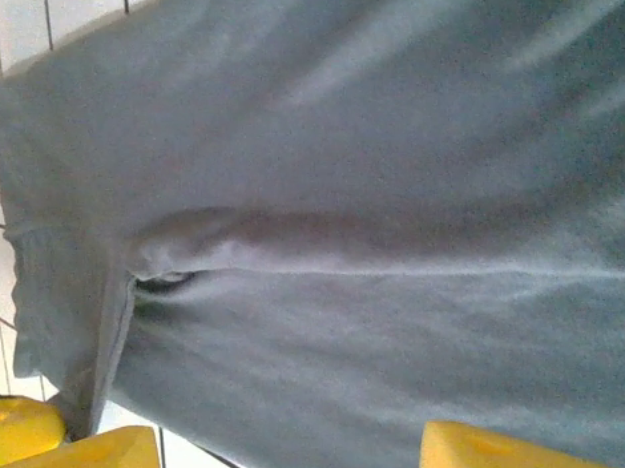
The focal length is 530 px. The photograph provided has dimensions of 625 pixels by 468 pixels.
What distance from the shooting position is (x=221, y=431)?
0.267 m

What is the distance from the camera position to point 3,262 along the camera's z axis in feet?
1.559

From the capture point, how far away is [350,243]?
0.197 m

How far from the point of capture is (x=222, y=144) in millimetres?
238

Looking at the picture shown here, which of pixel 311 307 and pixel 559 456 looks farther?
pixel 311 307

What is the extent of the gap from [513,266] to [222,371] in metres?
0.157

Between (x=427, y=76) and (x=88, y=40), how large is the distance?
219 millimetres

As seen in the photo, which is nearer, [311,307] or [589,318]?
[589,318]

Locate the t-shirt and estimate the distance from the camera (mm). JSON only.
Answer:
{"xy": [384, 198], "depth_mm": 185}

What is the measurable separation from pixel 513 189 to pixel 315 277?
8.4 cm

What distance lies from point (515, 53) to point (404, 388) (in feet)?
0.374

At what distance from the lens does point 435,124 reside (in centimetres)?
16.9

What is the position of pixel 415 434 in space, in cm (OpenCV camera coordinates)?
(3.7, 7.2, 18.8)

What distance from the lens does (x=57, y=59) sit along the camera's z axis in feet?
1.081

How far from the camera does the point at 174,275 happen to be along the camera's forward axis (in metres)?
0.269

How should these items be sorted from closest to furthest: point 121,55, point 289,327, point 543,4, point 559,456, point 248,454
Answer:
point 559,456
point 543,4
point 289,327
point 248,454
point 121,55

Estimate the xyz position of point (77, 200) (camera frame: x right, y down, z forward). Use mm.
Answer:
(-158, -23, 345)

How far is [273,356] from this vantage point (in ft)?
0.763
